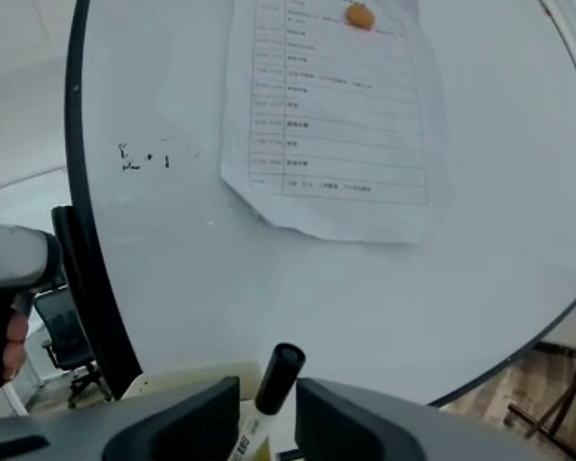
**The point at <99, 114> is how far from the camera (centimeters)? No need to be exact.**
Estimated at 15 centimeters.

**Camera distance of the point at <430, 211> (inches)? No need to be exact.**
It's roughly 8 inches from the lens.

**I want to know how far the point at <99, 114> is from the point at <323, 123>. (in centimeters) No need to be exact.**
About 19 centimeters.

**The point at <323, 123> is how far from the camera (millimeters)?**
That's 184 millimeters.

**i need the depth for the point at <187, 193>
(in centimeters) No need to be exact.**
About 17 centimeters.

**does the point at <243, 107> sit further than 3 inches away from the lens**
Yes.

